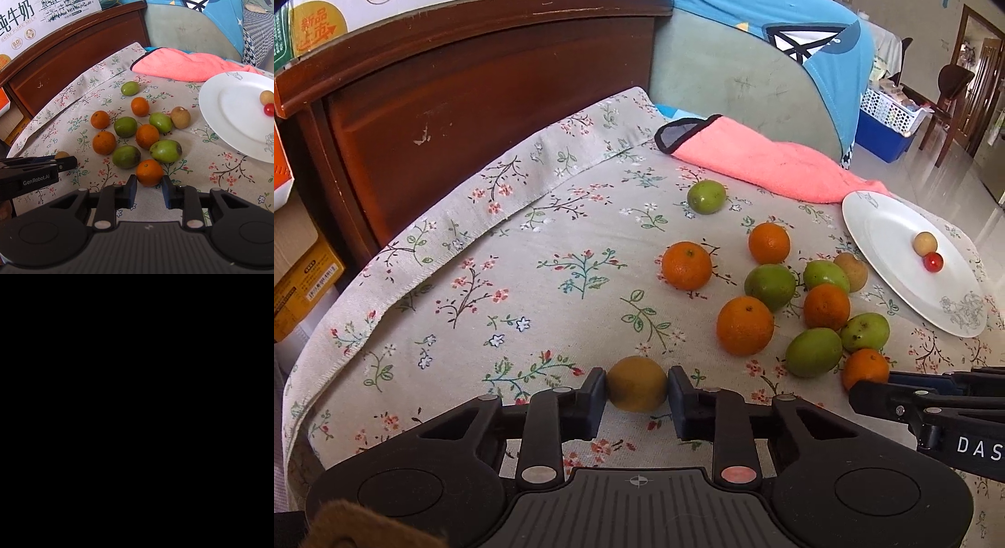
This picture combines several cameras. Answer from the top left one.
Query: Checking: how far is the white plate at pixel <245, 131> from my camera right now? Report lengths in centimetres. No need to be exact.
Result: 19 centimetres
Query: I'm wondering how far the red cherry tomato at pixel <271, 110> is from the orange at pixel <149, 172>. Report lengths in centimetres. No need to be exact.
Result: 20 centimetres
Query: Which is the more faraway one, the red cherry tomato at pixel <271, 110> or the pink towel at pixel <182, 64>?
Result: the pink towel
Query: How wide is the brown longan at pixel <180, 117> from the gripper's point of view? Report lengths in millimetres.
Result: 27 millimetres
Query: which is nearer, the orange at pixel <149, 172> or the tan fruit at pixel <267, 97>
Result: the orange
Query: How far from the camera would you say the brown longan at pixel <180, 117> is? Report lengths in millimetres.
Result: 202 millimetres
